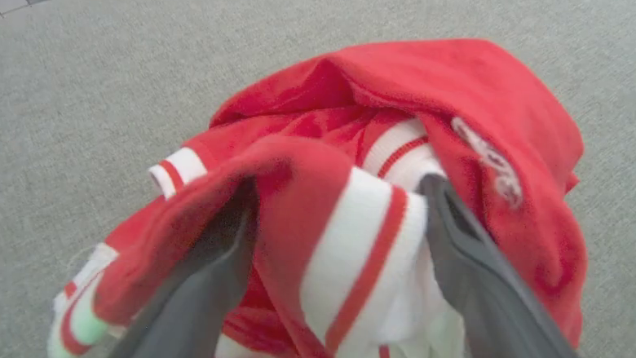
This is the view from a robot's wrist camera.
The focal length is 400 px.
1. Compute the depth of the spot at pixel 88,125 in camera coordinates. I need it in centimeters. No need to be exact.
21 cm.
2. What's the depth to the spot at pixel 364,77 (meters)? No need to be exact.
0.13 m.
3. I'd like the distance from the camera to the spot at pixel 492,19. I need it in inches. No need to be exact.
11 in.
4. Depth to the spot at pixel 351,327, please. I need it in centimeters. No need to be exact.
10 cm.
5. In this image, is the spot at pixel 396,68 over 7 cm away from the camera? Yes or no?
Yes.
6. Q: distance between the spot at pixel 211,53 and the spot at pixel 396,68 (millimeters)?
153 mm.
